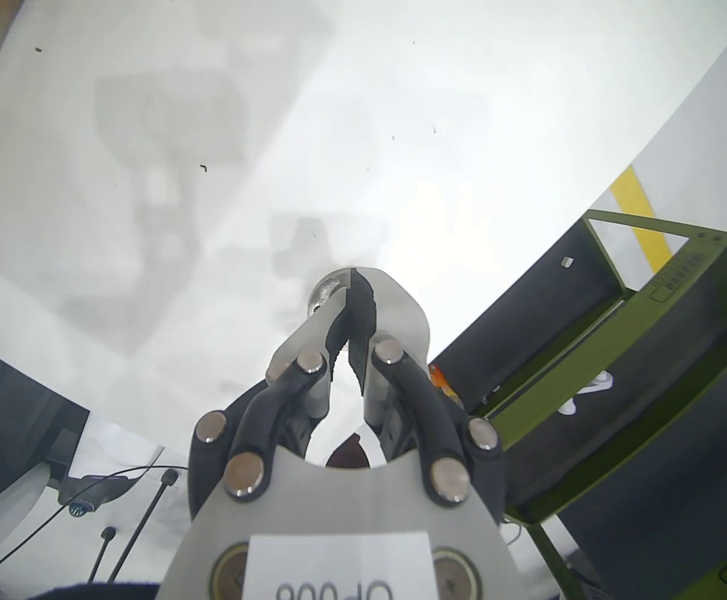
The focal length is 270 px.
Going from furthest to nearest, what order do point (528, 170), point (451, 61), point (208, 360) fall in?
1. point (208, 360)
2. point (528, 170)
3. point (451, 61)

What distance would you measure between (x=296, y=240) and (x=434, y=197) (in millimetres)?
88

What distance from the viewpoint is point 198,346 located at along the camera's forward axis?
0.604 feet

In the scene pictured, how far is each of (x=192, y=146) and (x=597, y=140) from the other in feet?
0.791

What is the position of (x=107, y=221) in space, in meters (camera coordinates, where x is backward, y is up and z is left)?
(-0.149, 0.040, 0.139)

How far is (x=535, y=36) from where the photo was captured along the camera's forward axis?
133mm

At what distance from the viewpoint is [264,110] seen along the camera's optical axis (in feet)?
0.450

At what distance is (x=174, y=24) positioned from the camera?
11.9 cm

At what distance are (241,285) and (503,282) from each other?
177mm

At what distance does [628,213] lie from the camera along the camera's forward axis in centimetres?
84.6

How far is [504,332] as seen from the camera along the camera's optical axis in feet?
2.676

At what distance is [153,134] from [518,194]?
212 millimetres

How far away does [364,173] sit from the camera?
154mm

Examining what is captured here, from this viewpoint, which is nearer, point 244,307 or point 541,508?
point 244,307

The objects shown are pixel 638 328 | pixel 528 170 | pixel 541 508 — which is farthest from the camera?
pixel 541 508

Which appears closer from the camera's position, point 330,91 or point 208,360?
point 330,91

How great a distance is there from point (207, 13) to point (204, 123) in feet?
0.163

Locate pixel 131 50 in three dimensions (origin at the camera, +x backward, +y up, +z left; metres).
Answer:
(-0.121, 0.119, 0.107)

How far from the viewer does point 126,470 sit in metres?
0.579

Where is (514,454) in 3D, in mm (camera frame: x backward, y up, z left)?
(-563, -347, -351)

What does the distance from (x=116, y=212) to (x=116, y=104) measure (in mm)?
55

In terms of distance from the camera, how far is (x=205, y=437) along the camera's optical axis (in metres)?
0.067

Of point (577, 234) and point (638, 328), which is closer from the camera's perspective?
point (638, 328)
